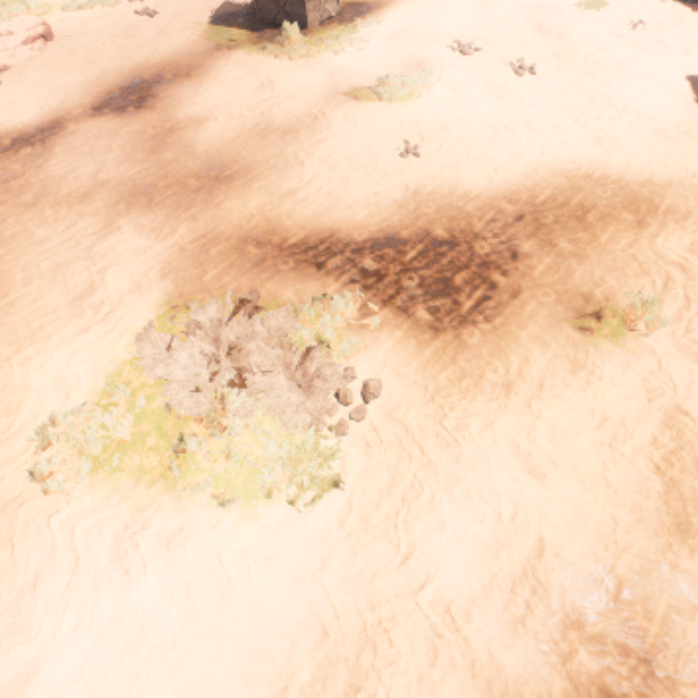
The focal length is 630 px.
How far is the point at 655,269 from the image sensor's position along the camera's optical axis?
658 cm

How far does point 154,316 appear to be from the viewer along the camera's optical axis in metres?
6.53

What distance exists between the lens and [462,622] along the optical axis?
440 cm

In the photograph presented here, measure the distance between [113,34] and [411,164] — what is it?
8801mm

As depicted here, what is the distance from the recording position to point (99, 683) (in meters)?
4.31

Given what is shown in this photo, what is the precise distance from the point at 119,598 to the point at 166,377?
5.42 ft

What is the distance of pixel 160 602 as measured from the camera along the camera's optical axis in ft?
15.2

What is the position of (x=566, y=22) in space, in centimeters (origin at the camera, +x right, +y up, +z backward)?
(440, 661, -1180)

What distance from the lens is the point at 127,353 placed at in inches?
245

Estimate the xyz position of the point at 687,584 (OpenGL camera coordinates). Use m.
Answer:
(2.25, -1.52, -4.47)

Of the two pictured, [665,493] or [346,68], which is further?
[346,68]

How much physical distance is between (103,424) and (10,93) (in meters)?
8.50

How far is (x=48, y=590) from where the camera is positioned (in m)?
4.74

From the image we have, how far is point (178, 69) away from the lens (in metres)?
11.4

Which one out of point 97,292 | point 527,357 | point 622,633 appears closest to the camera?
point 622,633

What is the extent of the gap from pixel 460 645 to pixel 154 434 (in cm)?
288

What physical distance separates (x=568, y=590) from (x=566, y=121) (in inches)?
274

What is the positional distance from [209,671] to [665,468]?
139 inches

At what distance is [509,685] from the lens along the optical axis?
4167mm

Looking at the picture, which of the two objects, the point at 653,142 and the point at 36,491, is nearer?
the point at 36,491

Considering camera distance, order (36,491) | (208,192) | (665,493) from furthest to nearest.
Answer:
(208,192) → (36,491) → (665,493)

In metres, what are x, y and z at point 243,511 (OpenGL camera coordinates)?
(-0.79, -1.18, -5.03)

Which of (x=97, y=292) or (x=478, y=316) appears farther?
(x=97, y=292)
